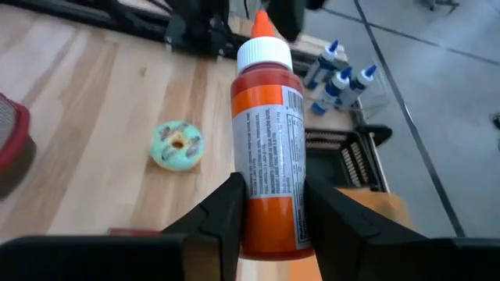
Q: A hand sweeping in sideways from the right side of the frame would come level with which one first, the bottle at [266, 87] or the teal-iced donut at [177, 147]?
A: the bottle
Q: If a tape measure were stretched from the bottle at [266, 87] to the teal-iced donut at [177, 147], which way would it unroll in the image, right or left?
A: left
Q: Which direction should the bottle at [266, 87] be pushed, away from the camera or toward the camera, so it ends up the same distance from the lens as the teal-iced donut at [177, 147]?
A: away from the camera
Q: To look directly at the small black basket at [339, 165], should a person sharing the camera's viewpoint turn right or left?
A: right
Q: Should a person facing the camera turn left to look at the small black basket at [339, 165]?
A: yes
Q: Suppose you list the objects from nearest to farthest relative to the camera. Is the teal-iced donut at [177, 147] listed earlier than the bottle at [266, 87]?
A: no
